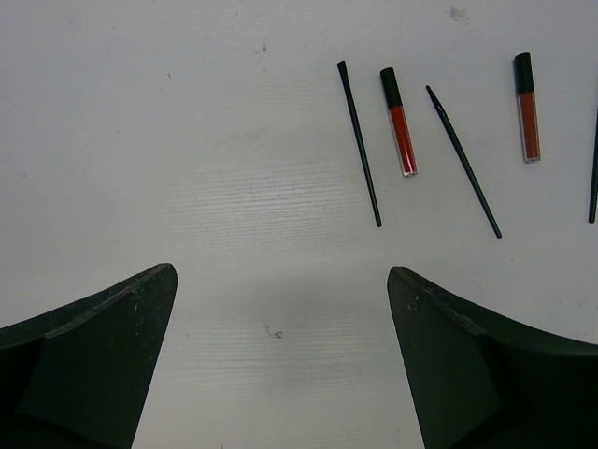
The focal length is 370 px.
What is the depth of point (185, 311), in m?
0.340
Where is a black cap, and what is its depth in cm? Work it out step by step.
Location: (389, 81)
Opposite edges: (386, 68), (395, 106)
Size in pixels = sqrt((395 - 386)^2 + (106 - 68)^2) = 39 px
True size ≈ 3.7 cm
Depth = focal length * true size / size in pixels = 370 * 3.7 / 39 = 35.1 cm
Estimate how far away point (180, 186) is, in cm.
34.5
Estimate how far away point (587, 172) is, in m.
0.346
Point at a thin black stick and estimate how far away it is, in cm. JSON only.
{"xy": [443, 116], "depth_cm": 34.7}
